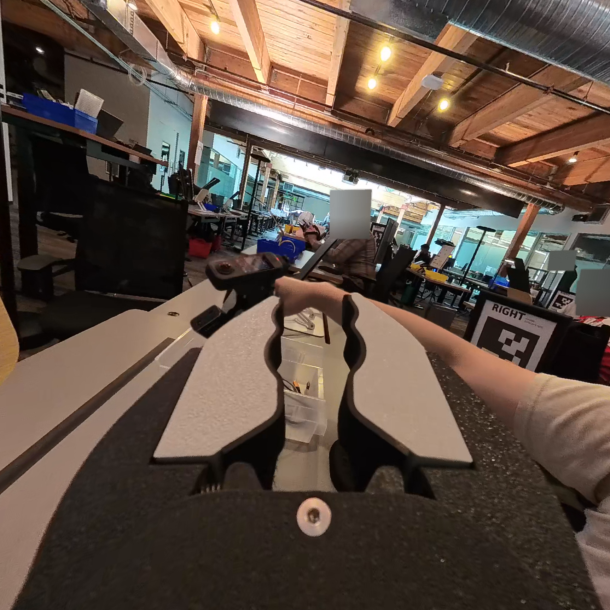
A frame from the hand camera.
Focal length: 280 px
(1) How much further from the camera does the spot at pixel x=449, y=7 appear to be than the spot at pixel x=116, y=239?
Solution: The spot at pixel x=449, y=7 sits 1.4 ft further back.
(2) How much further from the camera does the spot at pixel x=102, y=368 appear to be than the spot at pixel x=303, y=404?
Solution: The spot at pixel x=102, y=368 sits 0.3 ft further back.
(3) How much further from the camera does the spot at pixel x=179, y=63 appear to be than the spot at pixel x=485, y=434?
Solution: The spot at pixel x=179, y=63 sits 17.1 ft further back.
(4) Estimate the distance between the camera and the spot at pixel x=512, y=56.
Solution: Approximately 10.8 ft.
(5) how far between the spot at pixel x=303, y=404 and the spot at pixel x=512, y=56
Solution: Straight line: 15.6 ft.
